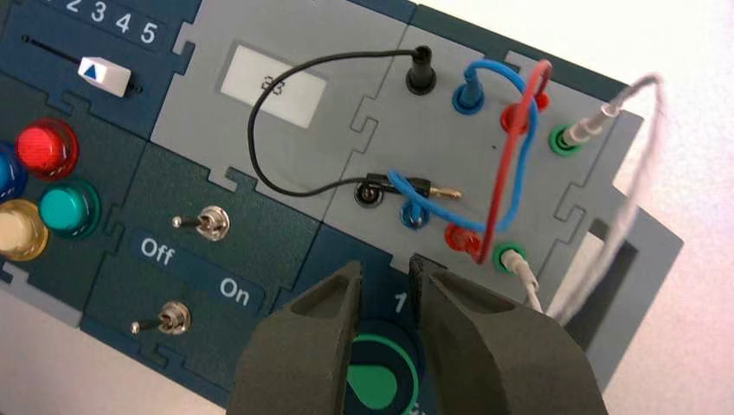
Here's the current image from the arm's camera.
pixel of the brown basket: no brown basket in view
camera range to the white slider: 17.3 cm
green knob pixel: <372, 381>
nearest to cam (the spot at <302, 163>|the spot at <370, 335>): the spot at <370, 335>
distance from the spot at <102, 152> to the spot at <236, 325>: 11.4 cm
